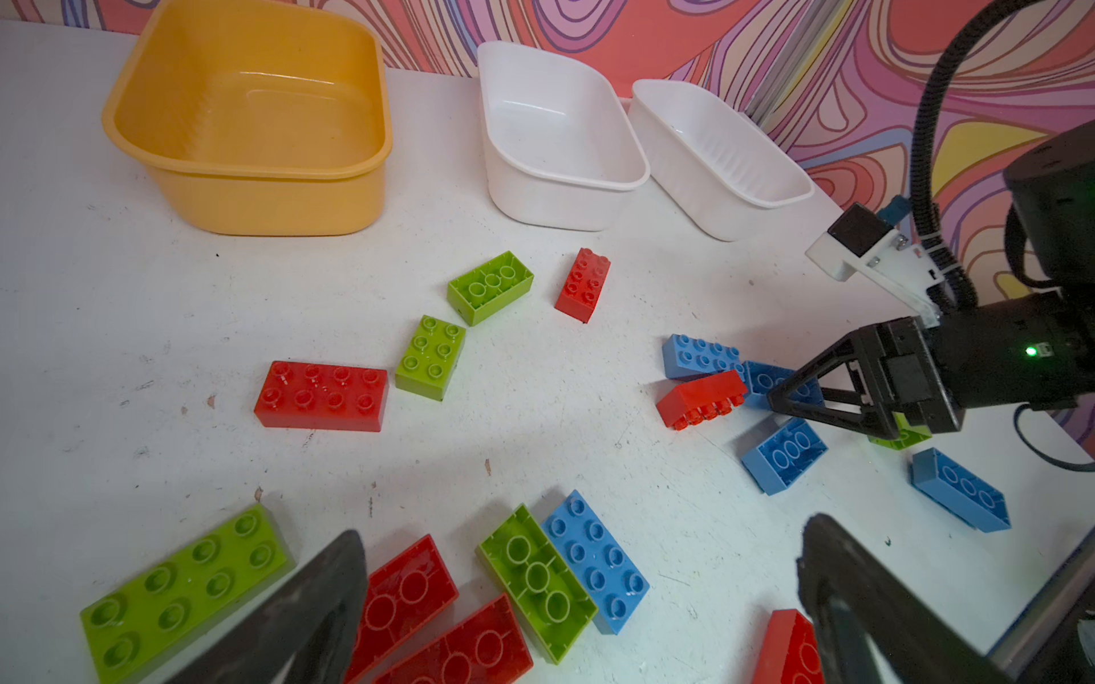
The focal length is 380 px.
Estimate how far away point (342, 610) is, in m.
0.082
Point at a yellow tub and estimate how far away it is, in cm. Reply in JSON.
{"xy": [248, 98], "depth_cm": 37.1}
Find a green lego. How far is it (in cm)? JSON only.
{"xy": [485, 290], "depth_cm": 29.9}
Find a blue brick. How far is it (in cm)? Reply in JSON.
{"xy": [591, 552], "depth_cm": 21.8}
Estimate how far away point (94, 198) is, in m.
0.272
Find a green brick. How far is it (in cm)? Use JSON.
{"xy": [184, 594], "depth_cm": 16.5}
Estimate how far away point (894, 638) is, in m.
0.061
